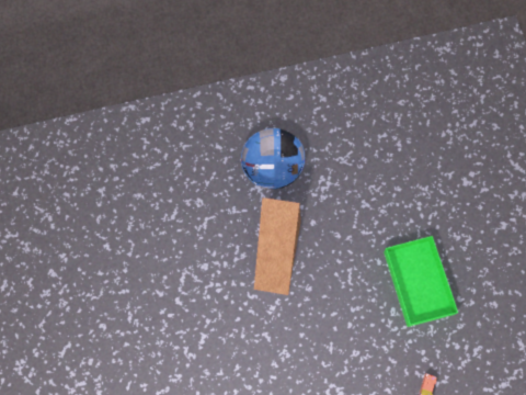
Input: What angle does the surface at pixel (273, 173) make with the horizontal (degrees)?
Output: 1
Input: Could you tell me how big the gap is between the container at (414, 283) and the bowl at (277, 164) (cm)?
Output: 22
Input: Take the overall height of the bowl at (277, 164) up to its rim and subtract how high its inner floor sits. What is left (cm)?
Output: 4
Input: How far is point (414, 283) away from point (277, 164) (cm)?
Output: 36
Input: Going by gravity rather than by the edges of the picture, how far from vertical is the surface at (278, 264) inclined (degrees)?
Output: 51
